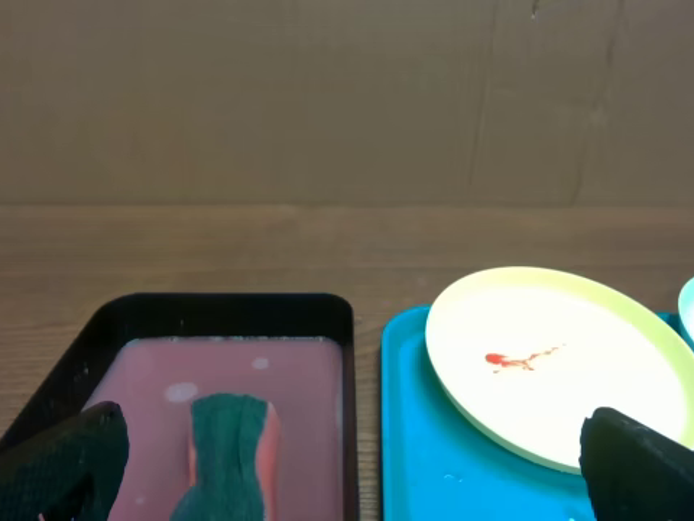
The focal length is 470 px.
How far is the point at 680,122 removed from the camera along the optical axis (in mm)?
573

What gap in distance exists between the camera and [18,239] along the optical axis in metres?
0.533

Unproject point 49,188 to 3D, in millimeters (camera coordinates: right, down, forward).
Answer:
(-386, -93, 614)

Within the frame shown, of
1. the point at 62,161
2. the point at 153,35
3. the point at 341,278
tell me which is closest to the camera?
the point at 341,278

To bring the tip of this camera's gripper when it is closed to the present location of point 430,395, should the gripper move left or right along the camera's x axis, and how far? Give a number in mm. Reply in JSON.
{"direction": "right", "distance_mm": 57}

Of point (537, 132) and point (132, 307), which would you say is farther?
point (537, 132)

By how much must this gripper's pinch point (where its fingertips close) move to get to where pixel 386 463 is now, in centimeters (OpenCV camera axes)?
(2.2, 8.2, 17.1)

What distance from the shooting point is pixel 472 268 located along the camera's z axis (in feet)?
1.572

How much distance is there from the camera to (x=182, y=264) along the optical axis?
1.590ft

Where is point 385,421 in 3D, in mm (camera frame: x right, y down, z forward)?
(24, 99, 288)

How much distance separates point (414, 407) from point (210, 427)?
13.2cm

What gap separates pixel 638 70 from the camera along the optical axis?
54.6 centimetres

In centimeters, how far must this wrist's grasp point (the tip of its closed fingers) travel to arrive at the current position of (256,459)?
18.0

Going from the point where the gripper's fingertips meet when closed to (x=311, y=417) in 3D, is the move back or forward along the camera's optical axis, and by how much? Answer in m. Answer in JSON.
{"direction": "forward", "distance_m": 0.209}

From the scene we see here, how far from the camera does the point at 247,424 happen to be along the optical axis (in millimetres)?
266

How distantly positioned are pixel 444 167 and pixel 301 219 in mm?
195

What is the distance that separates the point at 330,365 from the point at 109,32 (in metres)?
0.457

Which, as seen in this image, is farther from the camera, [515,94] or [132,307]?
[515,94]

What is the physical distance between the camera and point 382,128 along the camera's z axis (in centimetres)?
57.8

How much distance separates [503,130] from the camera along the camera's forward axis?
0.579m

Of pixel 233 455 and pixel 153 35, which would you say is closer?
pixel 233 455

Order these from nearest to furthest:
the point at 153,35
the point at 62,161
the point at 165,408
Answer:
the point at 165,408 → the point at 153,35 → the point at 62,161

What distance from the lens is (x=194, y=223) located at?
1.879ft

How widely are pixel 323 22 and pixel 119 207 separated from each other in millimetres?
344

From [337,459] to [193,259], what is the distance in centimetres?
29.2

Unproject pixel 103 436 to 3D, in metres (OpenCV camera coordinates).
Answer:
(-0.045, 0.033, 0.087)

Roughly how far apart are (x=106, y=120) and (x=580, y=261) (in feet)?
1.878
